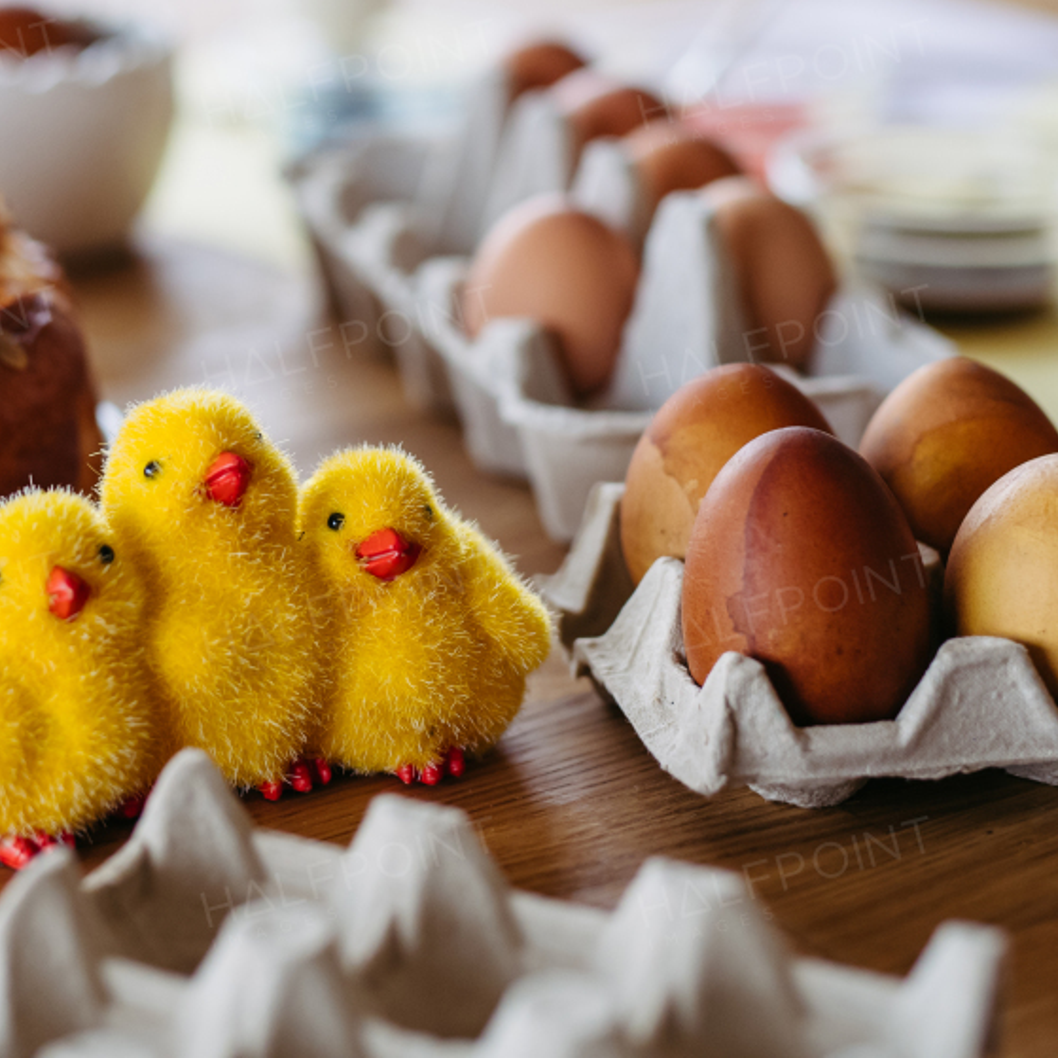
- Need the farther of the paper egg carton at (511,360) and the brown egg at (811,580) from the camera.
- the paper egg carton
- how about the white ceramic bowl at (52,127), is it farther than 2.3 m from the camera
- no
